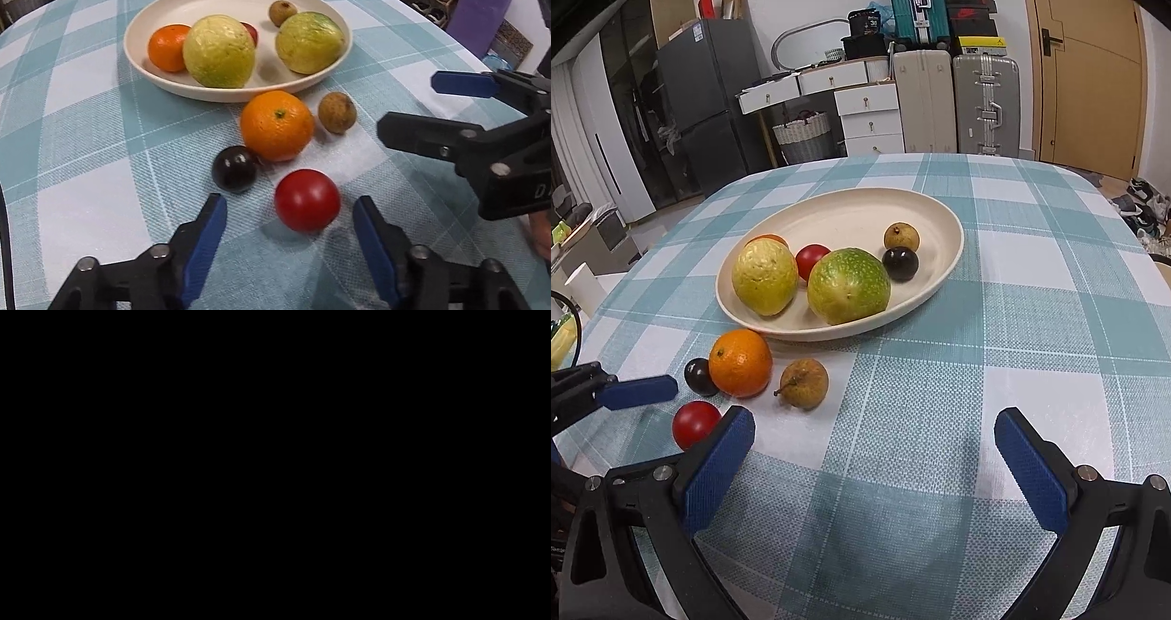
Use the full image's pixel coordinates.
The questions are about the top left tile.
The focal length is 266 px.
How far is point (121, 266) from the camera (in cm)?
6.6
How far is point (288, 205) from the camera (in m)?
0.136
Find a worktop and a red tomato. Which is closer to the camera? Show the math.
Worktop: at (82, 128), depth ≈ 17.1 cm
Red tomato: at (307, 200), depth ≈ 13.3 cm
Depths: 13.3 < 17.1
Closer to the camera: red tomato
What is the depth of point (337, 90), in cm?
23.1
